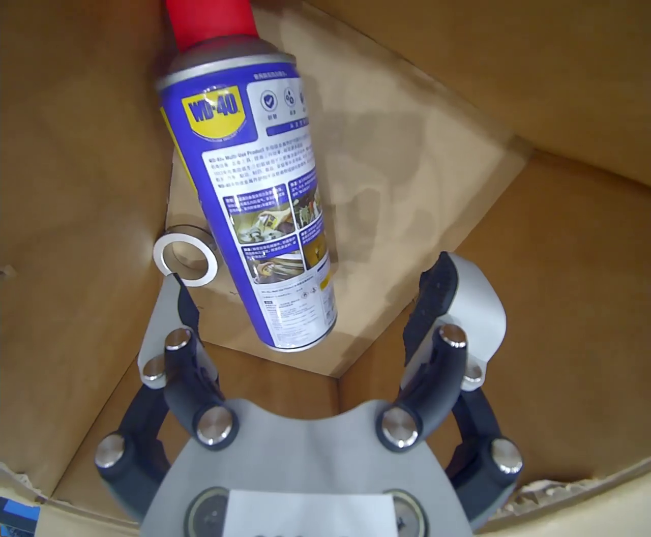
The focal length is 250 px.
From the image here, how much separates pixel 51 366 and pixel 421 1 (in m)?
0.221

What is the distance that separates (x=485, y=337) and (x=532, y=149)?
0.505ft

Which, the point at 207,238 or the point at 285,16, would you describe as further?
the point at 207,238

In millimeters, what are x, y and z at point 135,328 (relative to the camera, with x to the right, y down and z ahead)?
(-152, 58, 204)

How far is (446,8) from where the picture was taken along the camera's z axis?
73 millimetres

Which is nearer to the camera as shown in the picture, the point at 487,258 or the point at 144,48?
the point at 144,48

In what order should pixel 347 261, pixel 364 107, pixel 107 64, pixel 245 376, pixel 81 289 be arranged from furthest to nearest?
1. pixel 245 376
2. pixel 347 261
3. pixel 364 107
4. pixel 81 289
5. pixel 107 64

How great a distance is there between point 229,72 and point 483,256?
19.1cm

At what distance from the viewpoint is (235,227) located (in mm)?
117

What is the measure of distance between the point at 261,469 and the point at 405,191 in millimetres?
169

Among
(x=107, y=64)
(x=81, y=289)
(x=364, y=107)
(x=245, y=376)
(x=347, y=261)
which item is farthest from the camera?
(x=245, y=376)

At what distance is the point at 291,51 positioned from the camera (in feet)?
0.418

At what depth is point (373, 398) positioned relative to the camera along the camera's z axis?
0.228 metres

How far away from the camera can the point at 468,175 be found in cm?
16.1

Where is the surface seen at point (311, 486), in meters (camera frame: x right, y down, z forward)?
(0.000, 0.047, 0.049)

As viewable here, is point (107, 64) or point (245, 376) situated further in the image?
point (245, 376)

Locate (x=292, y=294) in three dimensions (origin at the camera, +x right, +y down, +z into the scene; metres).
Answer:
(-0.013, 0.019, 0.140)

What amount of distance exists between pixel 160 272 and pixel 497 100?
0.268 meters

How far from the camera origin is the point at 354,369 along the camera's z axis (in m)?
0.276

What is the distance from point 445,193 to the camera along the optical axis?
169 mm

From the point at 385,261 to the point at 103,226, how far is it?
18.3cm

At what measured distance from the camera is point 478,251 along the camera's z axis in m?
0.178

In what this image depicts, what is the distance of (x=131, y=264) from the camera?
157mm
